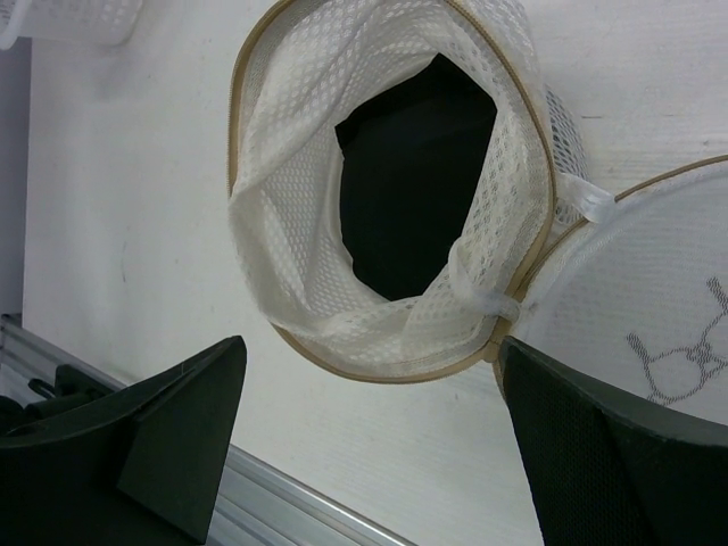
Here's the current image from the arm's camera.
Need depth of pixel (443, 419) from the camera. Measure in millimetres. The camera is 279 millimetres from pixel (443, 419).
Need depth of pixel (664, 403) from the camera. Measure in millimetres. The camera is 213 millimetres from pixel (664, 403).
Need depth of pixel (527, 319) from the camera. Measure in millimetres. The camera is 179 millimetres from pixel (527, 319).
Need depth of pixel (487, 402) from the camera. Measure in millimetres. The camera is 263 millimetres from pixel (487, 402).
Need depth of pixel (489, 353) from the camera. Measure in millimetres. The camera is 193 millimetres from pixel (489, 353).
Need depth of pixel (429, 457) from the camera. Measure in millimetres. The camera is 285 millimetres from pixel (429, 457).
